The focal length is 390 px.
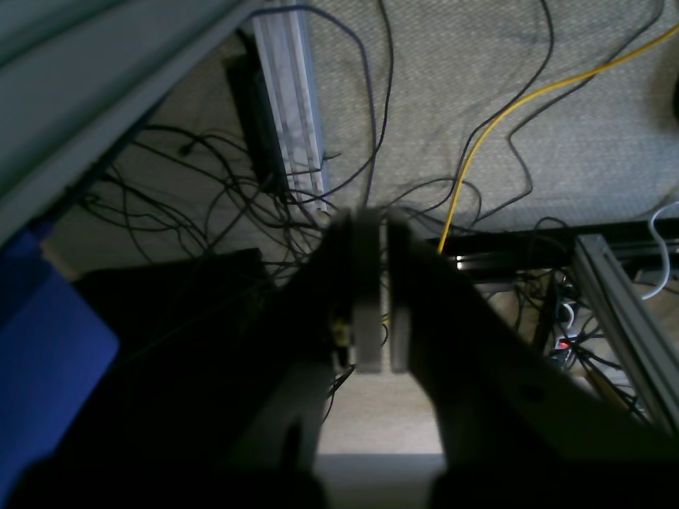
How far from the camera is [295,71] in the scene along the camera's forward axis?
0.484 metres

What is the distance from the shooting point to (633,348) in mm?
450

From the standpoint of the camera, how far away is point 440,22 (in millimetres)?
453

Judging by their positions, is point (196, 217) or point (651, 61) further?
point (196, 217)

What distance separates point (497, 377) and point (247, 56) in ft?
1.754

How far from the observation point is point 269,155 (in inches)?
22.58

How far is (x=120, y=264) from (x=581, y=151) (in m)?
0.840

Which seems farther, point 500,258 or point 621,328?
point 500,258

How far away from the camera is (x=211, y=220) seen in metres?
0.706

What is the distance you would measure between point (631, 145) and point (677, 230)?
197mm

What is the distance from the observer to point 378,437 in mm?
1087

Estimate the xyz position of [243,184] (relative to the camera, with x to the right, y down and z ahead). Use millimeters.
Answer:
(-152, -114, 648)

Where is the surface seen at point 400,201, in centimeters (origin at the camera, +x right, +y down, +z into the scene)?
(10.3, -8.8, 63.1)

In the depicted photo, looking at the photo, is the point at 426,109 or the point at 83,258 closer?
the point at 426,109

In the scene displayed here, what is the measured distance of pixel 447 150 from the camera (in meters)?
0.564

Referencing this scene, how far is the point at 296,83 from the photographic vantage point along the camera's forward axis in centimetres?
49.5

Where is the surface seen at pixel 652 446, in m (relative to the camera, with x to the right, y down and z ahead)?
(0.040, 0.025, 0.045)

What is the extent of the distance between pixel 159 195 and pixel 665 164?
2.663ft

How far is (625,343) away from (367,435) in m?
0.786

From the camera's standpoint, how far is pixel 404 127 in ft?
1.791

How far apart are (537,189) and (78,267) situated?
0.862 meters
